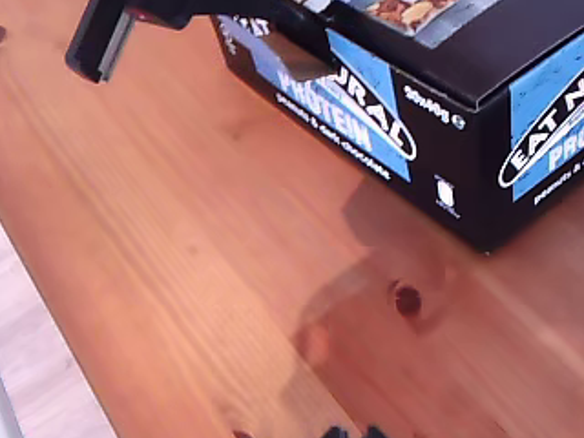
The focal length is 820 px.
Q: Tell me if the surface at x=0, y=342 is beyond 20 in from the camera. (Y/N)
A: Y
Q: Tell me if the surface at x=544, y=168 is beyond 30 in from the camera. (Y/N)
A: N
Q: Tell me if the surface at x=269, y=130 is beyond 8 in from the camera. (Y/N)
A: Y
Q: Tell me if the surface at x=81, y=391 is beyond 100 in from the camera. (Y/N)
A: N
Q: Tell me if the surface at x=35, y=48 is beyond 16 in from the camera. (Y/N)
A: Y
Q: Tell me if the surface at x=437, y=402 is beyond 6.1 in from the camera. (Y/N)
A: Y
